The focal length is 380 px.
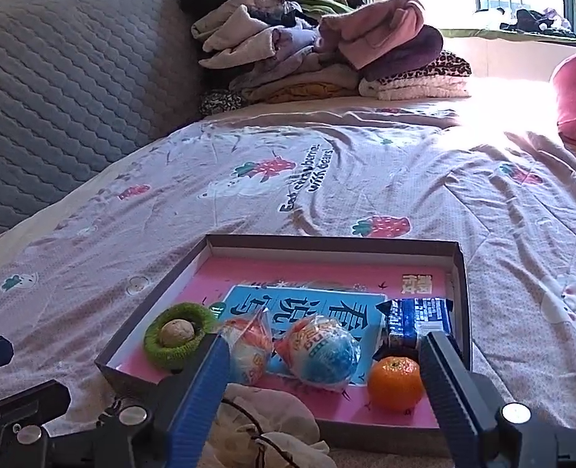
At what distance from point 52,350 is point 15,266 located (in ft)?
0.839

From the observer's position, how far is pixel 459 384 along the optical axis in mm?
84

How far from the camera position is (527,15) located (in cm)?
215.8

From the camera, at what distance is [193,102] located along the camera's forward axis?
134.5 centimetres

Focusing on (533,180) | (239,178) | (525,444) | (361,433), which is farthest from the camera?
(239,178)

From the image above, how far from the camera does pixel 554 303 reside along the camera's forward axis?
28.3cm

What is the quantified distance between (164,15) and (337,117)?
887 mm

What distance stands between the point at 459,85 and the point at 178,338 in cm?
118.5

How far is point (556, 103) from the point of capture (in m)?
0.670

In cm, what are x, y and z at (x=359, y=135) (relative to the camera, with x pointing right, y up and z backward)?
(15.1, 21.4, -78.7)

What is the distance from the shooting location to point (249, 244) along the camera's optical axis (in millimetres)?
455

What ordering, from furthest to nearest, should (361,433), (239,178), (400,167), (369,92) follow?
(369,92) > (239,178) > (400,167) > (361,433)

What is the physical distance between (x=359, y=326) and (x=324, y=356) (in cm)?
8.9

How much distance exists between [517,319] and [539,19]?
10.154 ft

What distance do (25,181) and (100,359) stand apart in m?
0.672

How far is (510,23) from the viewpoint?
224.2cm

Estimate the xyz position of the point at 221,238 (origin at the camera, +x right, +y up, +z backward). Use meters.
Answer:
(-0.083, -0.005, -0.465)

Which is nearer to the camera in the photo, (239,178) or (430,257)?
(430,257)

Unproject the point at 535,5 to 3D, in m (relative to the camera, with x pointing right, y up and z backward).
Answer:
(2.110, 2.067, -2.353)

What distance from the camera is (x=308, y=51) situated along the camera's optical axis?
4.209 feet

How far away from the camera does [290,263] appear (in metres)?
0.434

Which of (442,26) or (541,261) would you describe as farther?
(442,26)

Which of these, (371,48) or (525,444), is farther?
(371,48)
